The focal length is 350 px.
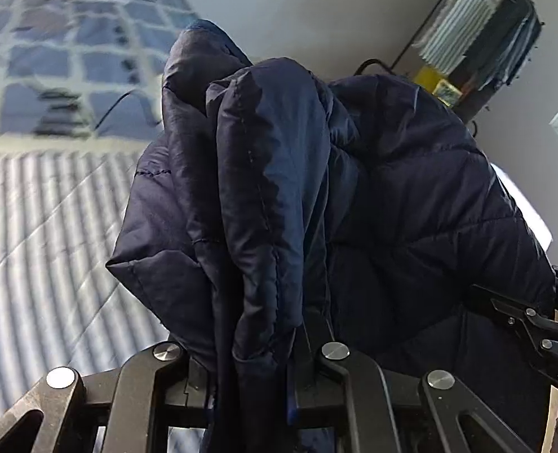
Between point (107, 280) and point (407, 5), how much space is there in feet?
7.087

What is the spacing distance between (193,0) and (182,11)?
14.32 inches

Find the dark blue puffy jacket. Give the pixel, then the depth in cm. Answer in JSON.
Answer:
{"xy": [389, 201], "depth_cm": 16.1}

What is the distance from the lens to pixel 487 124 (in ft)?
8.740

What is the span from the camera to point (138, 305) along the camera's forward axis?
1.039ft

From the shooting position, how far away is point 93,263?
31.6 centimetres

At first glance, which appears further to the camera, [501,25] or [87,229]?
[501,25]

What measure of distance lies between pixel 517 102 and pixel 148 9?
9.778 feet

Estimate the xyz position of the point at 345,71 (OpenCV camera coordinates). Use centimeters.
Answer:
(43.1, -95.0, 197.9)

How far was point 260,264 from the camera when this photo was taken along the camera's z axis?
7.2 cm

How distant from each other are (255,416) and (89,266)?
0.986 ft

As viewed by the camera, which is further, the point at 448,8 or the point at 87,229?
the point at 448,8

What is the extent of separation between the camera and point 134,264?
3.05 inches

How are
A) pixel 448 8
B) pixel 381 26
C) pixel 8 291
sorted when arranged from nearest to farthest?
pixel 8 291 < pixel 448 8 < pixel 381 26

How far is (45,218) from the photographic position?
1.027ft

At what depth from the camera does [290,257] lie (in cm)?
7.7

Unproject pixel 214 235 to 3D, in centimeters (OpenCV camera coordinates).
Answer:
(-1.4, 0.2, 7.6)

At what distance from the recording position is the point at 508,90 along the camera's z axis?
2.415 metres
